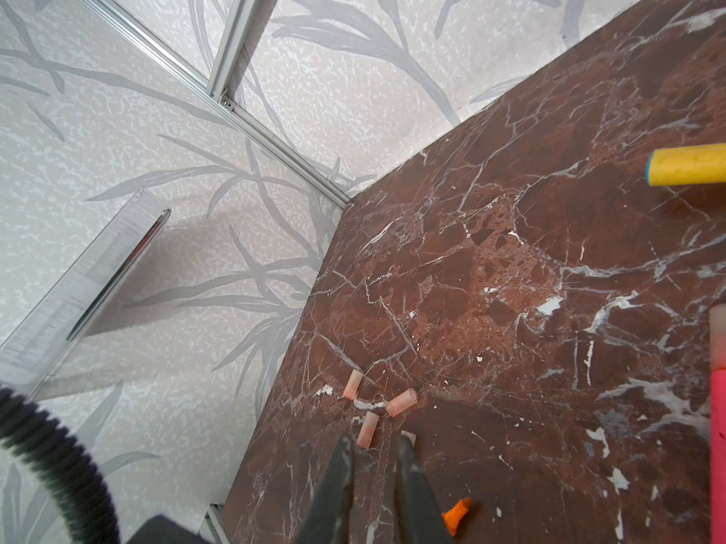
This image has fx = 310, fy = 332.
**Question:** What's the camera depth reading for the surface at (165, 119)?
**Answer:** Around 0.680 meters

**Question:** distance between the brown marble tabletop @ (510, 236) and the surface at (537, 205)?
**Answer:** Around 0.041 meters

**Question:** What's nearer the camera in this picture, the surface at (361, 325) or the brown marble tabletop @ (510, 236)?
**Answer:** The brown marble tabletop @ (510, 236)

